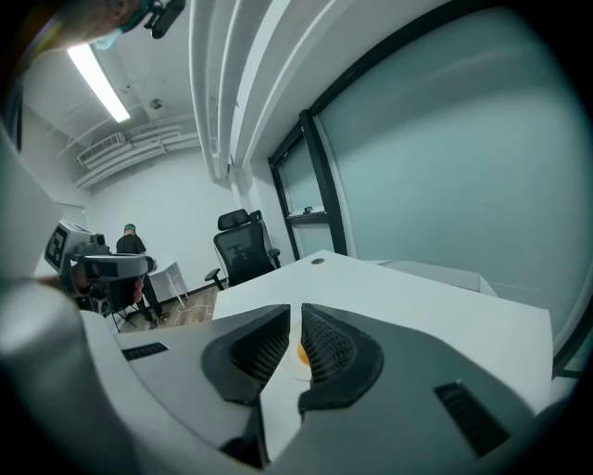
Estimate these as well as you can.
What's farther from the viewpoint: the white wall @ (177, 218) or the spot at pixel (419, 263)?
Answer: The white wall @ (177, 218)
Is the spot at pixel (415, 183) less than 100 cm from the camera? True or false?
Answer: True
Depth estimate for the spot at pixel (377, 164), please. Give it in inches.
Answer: 28.3 in
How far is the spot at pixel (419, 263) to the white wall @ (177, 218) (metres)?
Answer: 3.312 m
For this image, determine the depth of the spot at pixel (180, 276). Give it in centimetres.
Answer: 219.0 cm
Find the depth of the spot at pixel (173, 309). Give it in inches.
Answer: 72.4 in
